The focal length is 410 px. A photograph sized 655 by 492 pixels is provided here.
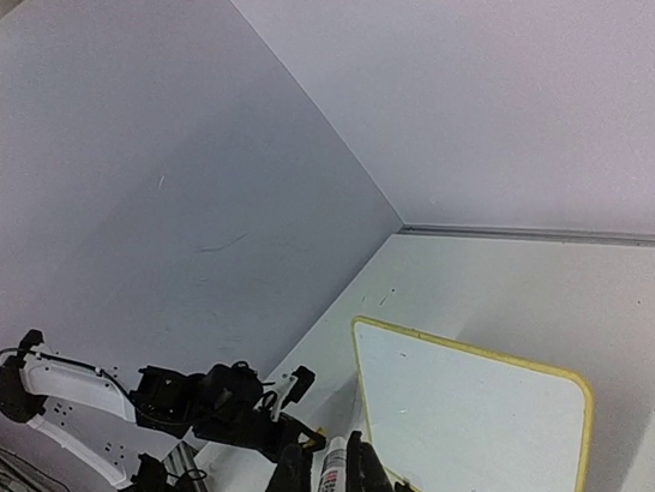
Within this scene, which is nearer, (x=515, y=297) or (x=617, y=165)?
(x=617, y=165)

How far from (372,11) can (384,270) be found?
1.757 feet

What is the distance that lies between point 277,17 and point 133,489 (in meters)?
0.922

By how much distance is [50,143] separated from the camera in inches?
26.03

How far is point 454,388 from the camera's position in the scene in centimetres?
33.7

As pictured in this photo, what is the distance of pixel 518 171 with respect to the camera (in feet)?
2.067

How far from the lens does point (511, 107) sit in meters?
0.548

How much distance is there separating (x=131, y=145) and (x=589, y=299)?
83.5 cm

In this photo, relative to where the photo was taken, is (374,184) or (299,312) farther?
(374,184)

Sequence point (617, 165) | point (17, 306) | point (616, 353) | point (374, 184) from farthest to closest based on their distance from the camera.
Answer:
point (374, 184)
point (17, 306)
point (617, 165)
point (616, 353)

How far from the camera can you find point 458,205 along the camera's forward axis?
0.824 m

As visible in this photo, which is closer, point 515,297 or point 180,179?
point 515,297

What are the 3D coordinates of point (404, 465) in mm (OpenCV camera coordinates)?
(90, 254, 430)

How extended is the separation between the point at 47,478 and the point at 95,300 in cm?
42.6

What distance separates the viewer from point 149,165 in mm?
761

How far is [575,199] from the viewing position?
0.574 meters

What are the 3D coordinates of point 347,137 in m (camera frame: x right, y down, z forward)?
(0.046, -0.252, 0.938)

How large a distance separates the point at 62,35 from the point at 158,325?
2.096 ft

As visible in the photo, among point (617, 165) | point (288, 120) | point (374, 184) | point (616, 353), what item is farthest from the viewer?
point (374, 184)

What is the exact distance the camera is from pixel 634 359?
1.235 feet

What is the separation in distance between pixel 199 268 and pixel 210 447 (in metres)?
0.388

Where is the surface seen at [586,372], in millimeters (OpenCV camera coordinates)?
(309, 150, 412)

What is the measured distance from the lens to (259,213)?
879mm
